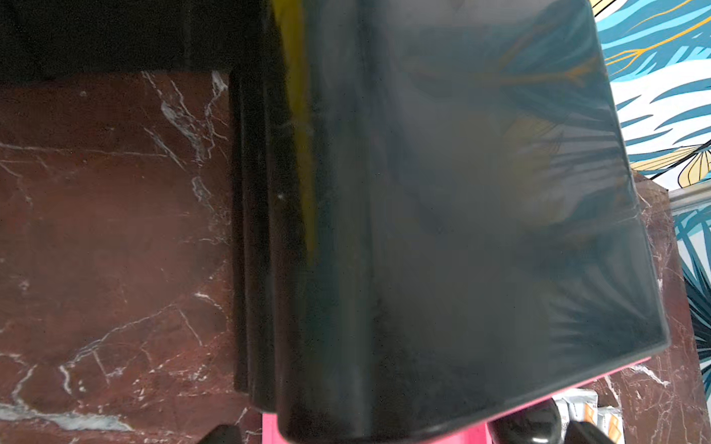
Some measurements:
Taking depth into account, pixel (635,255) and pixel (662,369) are 49.5 cm apart.
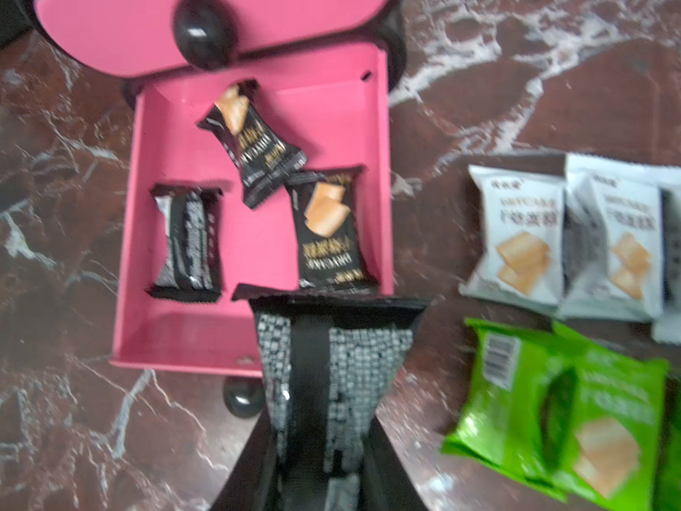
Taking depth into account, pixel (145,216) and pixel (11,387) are 19.1 cm apart.
